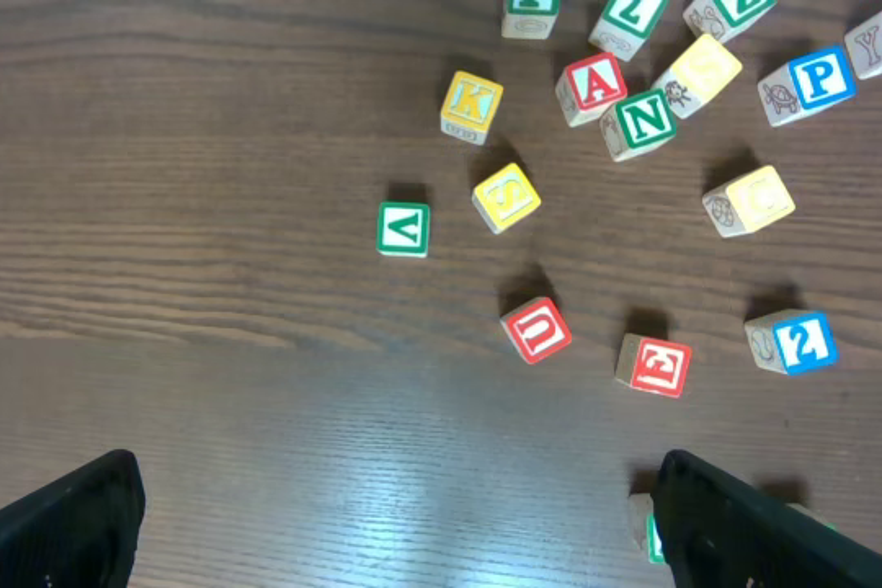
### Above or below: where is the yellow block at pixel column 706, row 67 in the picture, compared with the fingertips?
above

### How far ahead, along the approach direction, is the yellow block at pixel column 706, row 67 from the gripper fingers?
around 26.1 centimeters

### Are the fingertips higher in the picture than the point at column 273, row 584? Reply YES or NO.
YES

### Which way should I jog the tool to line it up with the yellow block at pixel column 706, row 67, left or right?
right

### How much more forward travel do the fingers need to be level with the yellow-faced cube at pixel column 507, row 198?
around 23.8 centimeters

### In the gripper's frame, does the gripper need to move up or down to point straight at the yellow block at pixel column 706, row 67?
up

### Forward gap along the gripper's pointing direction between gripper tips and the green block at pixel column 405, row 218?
around 23.8 centimeters

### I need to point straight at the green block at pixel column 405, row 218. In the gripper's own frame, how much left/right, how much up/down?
0.8 centimeters right, 2.8 centimeters down

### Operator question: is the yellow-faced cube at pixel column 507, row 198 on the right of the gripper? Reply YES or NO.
YES

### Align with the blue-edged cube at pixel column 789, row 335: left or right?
right

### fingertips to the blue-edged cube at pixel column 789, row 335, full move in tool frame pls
22.8 centimeters right, 8.1 centimeters down, 19.0 centimeters forward

